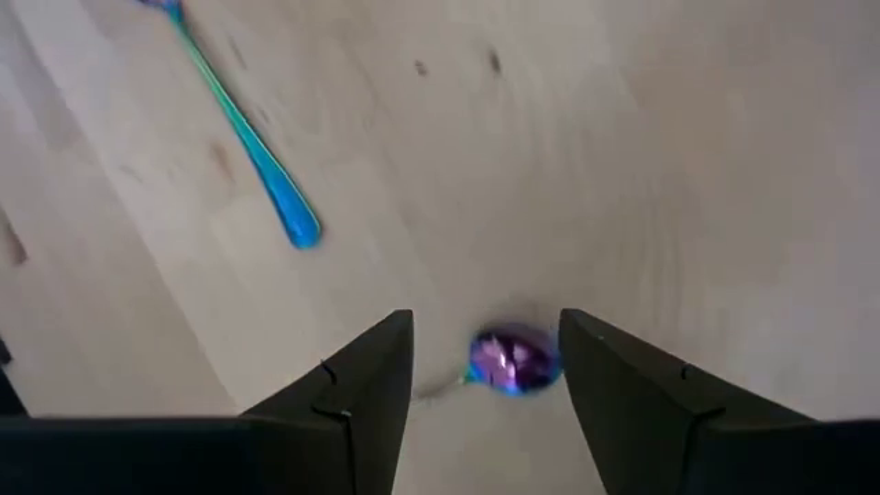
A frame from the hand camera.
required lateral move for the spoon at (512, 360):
right
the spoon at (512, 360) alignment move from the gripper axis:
1.5 cm right; 4.0 cm down
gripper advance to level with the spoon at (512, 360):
4.3 cm
